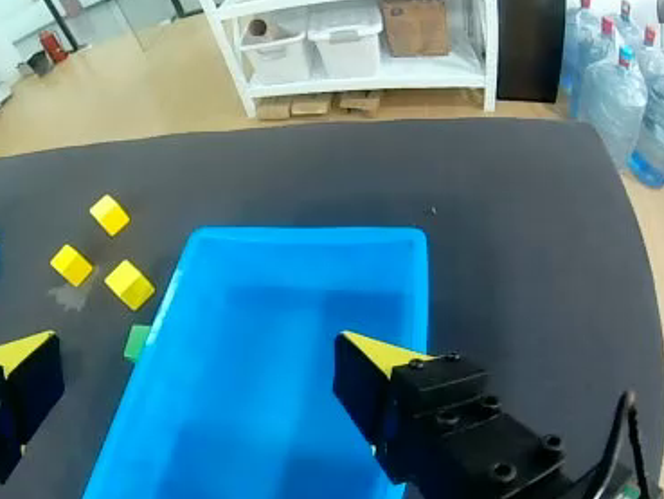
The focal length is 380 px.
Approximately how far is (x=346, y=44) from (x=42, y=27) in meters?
3.531

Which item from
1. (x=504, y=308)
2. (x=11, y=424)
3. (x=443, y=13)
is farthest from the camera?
(x=443, y=13)

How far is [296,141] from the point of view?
43.2 centimetres

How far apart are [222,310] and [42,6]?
4160 mm

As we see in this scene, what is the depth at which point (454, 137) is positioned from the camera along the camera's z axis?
0.393m

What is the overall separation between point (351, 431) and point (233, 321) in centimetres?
13.2

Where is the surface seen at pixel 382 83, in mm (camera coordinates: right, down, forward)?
(238, -658, 1457)

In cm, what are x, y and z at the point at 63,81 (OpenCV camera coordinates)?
(-234.9, -152.5, 256.5)

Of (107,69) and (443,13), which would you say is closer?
(443,13)

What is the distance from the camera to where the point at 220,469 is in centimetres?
23.3

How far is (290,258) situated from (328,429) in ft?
0.418

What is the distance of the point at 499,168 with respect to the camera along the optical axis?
35.9cm

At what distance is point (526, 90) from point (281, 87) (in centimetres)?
110.4

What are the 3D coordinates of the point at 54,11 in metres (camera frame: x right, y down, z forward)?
(-2.501, -2.308, 2.388)

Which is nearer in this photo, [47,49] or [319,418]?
[319,418]

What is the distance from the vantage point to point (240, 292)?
31.0cm

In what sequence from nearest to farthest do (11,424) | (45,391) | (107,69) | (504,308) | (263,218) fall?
(11,424), (45,391), (504,308), (263,218), (107,69)

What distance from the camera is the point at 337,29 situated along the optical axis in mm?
1298

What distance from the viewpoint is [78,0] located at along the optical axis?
94.05 inches

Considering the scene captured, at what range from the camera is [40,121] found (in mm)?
2181

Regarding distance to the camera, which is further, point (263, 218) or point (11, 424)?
point (263, 218)

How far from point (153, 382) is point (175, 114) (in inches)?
76.19

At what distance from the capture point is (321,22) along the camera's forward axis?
1361mm
